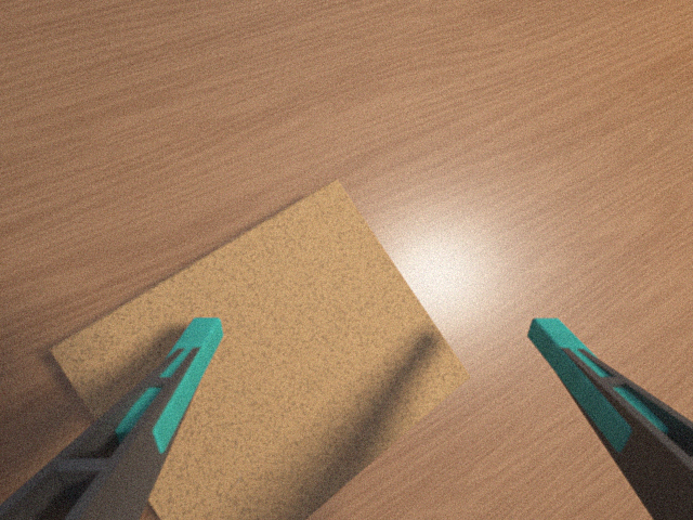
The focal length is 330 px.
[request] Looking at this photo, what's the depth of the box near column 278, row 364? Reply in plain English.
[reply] It's 0.120 meters away.
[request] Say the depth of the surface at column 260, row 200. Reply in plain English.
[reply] The camera is 0.153 meters from the surface at column 260, row 200.
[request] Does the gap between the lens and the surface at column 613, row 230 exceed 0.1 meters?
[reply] Yes.
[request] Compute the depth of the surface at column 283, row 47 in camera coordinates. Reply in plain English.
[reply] 0.166 meters.
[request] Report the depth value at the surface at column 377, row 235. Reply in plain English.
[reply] 0.161 meters from the camera.
